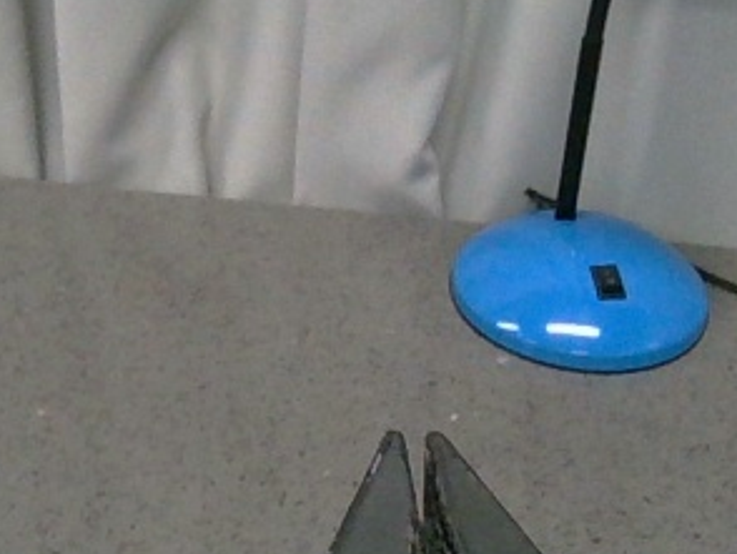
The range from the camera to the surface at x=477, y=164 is 637 mm.
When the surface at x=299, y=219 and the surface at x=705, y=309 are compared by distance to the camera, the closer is the surface at x=705, y=309.
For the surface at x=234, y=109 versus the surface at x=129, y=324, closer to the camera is the surface at x=129, y=324.
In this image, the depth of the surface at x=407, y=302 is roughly 574 mm.
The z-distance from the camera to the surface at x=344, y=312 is 562 mm.
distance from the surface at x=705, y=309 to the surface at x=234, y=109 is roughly 315 mm
